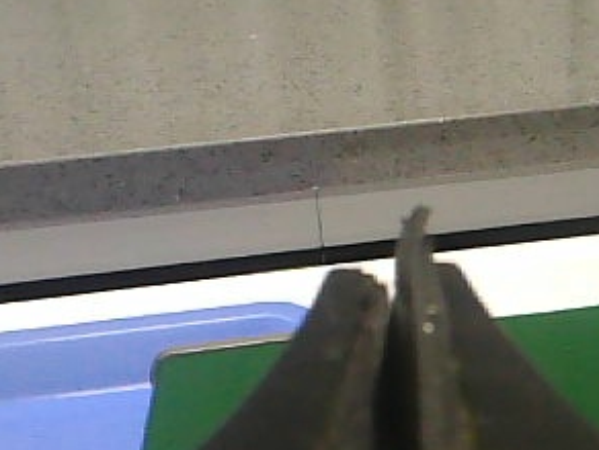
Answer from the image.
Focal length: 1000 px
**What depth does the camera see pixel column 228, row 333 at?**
572 mm.

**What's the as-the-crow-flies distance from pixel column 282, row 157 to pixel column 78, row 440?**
196 mm.

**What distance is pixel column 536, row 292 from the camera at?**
606 mm.

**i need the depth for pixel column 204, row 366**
473 mm.

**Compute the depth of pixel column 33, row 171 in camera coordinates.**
627 mm.

